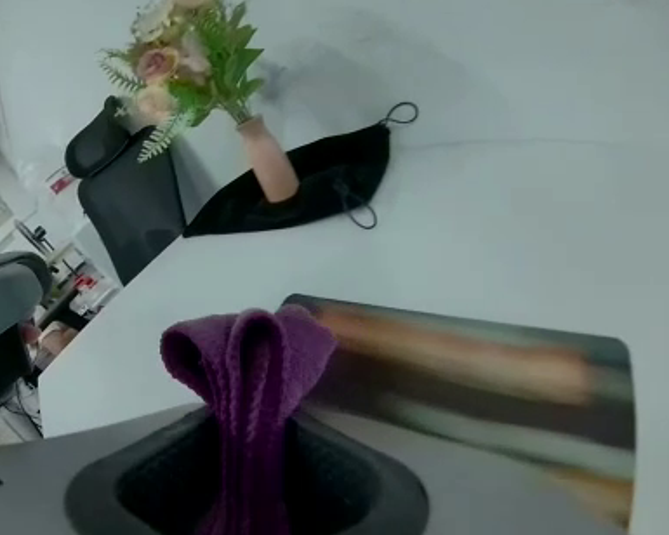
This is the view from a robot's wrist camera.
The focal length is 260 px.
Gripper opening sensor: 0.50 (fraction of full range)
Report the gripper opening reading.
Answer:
0.50 of full range
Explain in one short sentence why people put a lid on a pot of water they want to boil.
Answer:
The lid traps heat, so the water boils sooner.
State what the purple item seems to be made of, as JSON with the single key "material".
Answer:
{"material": "fabric"}
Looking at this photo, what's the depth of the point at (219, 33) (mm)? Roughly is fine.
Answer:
~208 mm.
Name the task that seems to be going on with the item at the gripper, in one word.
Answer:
Wiping
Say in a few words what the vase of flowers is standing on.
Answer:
a black fabric item
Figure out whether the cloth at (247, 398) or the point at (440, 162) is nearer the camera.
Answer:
The cloth at (247, 398).
